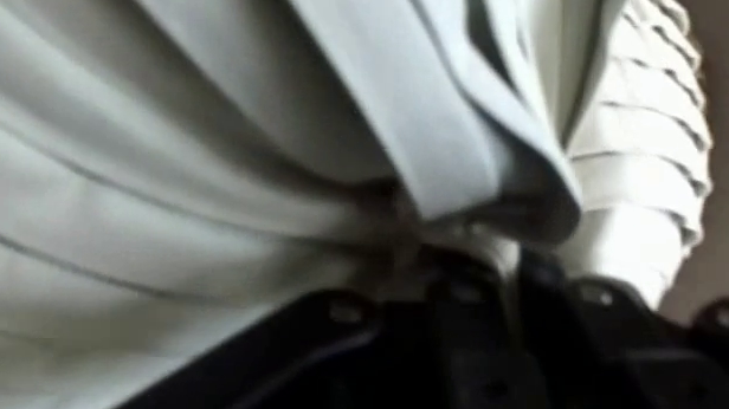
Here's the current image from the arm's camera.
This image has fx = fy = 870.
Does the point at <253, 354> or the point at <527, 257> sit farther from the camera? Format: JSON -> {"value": "point at <527, 257>"}
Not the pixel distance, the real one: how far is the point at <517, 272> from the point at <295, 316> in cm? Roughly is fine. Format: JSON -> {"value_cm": 4}
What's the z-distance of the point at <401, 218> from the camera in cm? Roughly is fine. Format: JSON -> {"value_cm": 14}
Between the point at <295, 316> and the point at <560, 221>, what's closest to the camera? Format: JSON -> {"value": "point at <295, 316>"}
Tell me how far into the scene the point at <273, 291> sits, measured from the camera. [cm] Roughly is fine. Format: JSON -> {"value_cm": 15}
